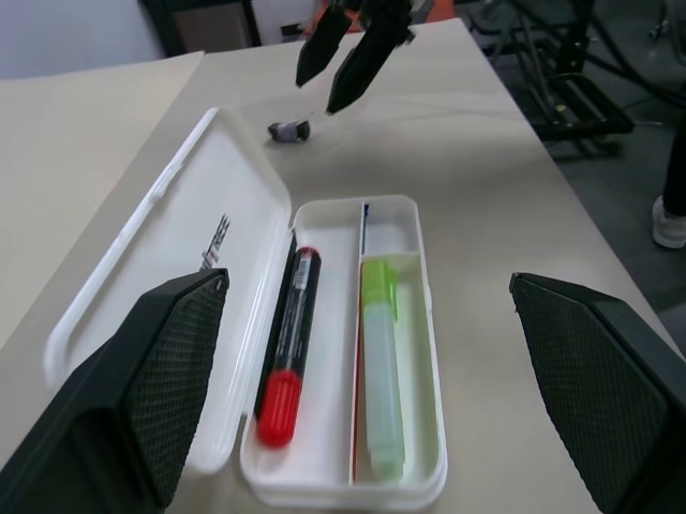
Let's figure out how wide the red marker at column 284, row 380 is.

around 16 mm

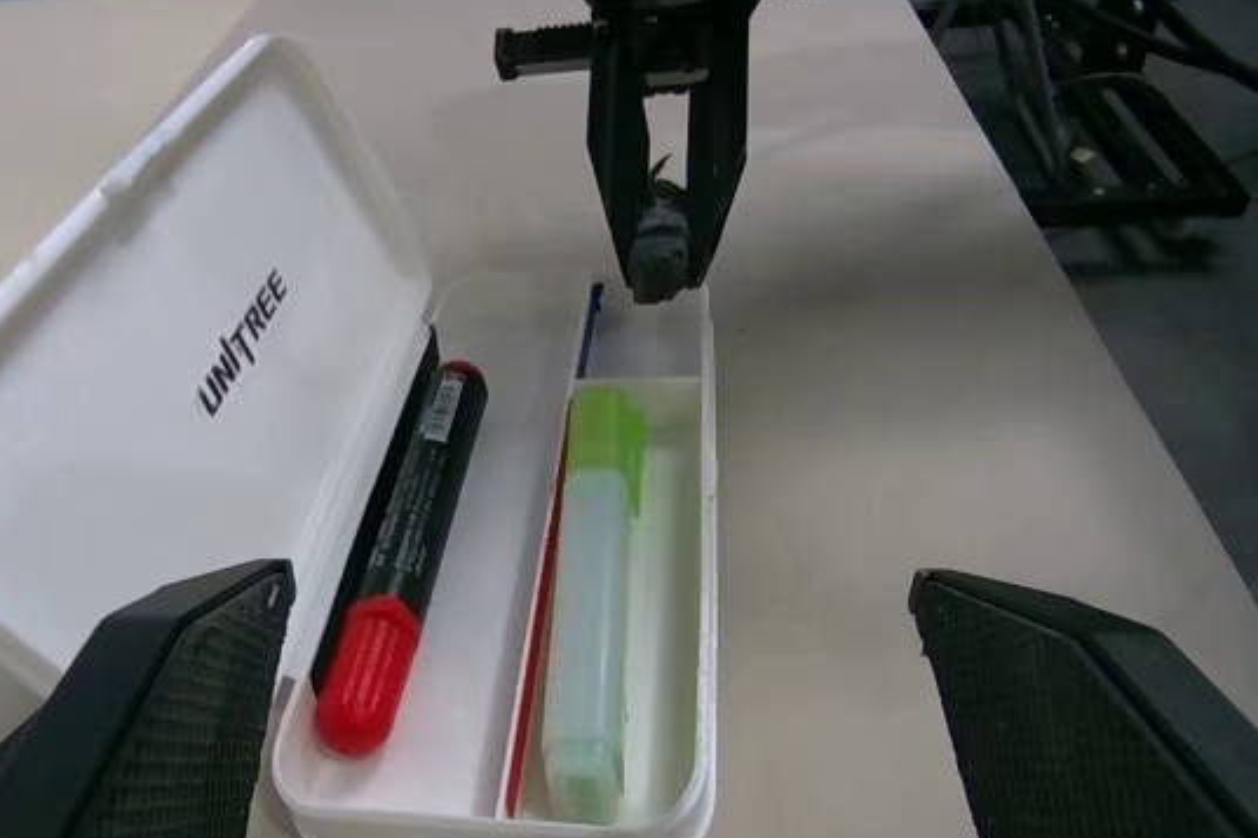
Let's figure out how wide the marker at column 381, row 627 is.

around 15 mm

